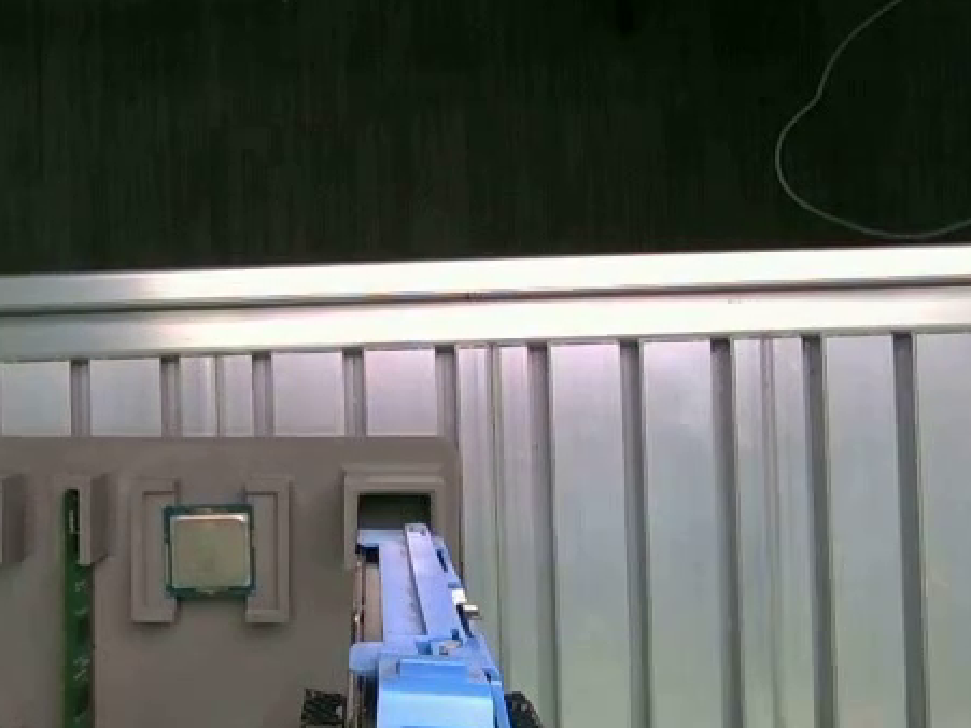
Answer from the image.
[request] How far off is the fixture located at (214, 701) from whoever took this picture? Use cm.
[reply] 35.7 centimetres
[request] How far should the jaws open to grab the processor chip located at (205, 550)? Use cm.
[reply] 3.6 centimetres
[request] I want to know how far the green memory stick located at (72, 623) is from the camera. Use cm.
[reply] 34.0 centimetres
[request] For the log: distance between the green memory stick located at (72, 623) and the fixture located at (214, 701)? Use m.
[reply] 0.068 metres
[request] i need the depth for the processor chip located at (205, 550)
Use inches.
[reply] 13.7 inches
